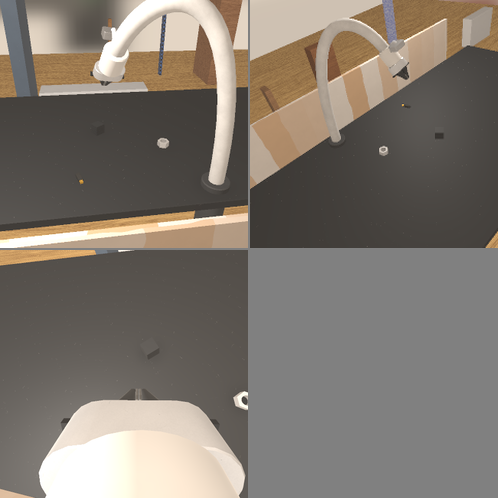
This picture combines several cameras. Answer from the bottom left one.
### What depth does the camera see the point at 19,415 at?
about 499 millimeters

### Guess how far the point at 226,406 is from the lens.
about 356 millimeters

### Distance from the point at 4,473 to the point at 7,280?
about 763 millimeters

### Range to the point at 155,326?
about 457 millimeters

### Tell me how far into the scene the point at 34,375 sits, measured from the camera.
about 523 millimeters

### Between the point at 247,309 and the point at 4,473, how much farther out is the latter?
about 64 millimeters

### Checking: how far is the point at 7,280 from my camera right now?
about 681 millimeters

